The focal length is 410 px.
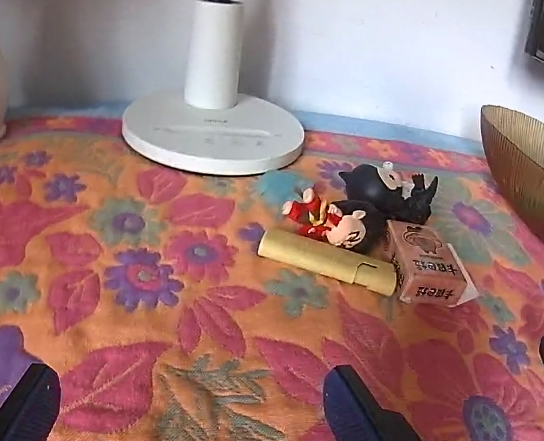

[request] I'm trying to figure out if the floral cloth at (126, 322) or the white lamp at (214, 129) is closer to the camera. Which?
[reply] Checking the floral cloth at (126, 322) against the white lamp at (214, 129), the one with less depth is the floral cloth.
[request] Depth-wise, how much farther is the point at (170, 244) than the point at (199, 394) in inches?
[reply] From the camera, the point at (170, 244) is more distant than the point at (199, 394) by 2.8 in.
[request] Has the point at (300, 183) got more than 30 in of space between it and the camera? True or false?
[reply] false
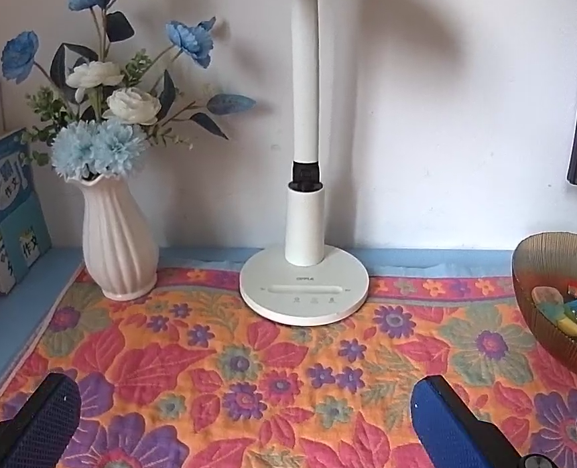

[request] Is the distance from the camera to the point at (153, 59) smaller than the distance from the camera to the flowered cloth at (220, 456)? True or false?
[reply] false
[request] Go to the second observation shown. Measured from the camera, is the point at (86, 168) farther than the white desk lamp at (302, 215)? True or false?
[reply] false
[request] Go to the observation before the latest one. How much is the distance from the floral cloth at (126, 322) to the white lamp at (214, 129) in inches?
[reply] distance from the floral cloth at (126, 322) to the white lamp at (214, 129) is roughly 7.9 in
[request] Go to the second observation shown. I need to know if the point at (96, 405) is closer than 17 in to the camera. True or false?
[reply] true
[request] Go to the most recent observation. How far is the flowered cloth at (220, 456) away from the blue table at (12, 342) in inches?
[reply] Between the flowered cloth at (220, 456) and the blue table at (12, 342), the distance is 12.0 in.
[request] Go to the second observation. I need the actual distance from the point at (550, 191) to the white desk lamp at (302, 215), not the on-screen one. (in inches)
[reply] The segment joining the point at (550, 191) and the white desk lamp at (302, 215) has a length of 16.3 in.
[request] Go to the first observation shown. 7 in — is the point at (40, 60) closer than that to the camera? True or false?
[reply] false
